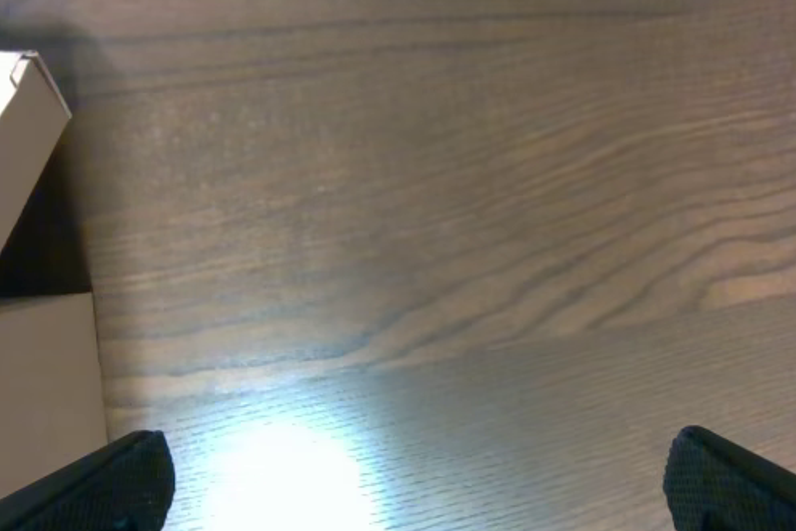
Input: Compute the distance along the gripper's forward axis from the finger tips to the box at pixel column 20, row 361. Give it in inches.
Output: 5.6
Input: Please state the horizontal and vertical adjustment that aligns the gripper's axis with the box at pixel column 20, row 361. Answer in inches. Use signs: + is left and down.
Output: (7.8, 2.9)
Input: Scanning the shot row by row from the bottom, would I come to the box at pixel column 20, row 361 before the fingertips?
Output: no
